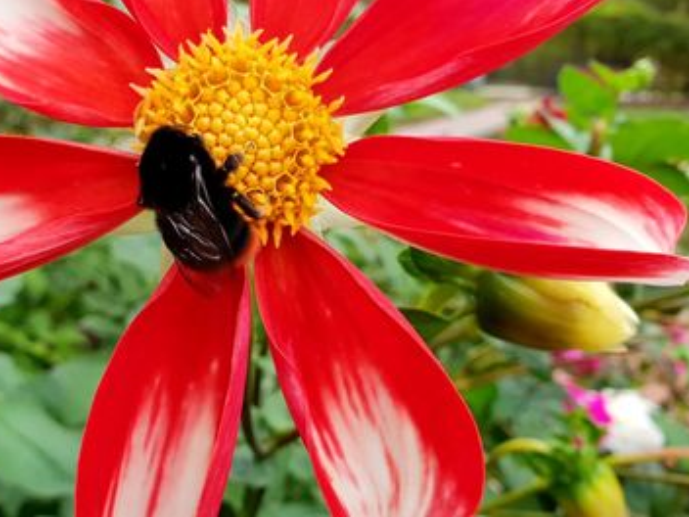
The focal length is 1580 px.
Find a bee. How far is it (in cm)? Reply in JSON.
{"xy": [194, 200], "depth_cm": 18.8}
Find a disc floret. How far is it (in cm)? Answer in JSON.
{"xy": [253, 122], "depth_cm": 19.5}
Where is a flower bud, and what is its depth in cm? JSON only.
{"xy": [554, 312], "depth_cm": 20.4}
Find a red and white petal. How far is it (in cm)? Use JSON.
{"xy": [515, 208], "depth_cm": 18.7}
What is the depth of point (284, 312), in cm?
19.4
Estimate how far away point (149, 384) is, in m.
0.19
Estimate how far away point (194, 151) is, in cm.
18.8
